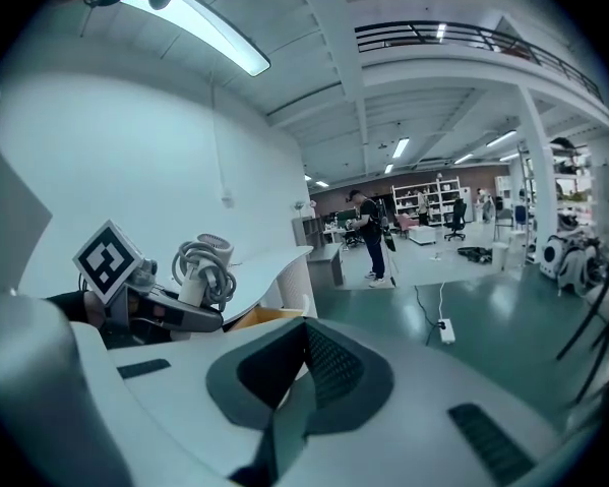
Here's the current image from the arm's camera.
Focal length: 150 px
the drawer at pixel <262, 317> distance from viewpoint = 0.7 meters.
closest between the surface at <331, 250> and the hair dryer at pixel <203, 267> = The hair dryer at pixel <203, 267>.
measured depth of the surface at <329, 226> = 4.7 meters.
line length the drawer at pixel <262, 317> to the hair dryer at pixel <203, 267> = 0.6 meters.
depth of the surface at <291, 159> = 2.3 meters.
